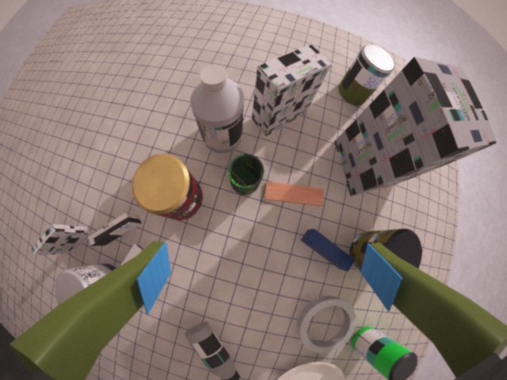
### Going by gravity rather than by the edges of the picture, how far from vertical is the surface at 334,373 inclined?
60 deg

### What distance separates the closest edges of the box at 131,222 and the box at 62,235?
2.6 centimetres

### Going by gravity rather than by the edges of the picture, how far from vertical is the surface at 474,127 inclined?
90 deg

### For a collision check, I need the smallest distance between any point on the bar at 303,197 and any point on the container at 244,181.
1.0 centimetres

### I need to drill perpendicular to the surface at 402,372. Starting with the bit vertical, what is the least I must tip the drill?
0 deg

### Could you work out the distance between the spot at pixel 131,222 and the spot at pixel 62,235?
12.3 centimetres

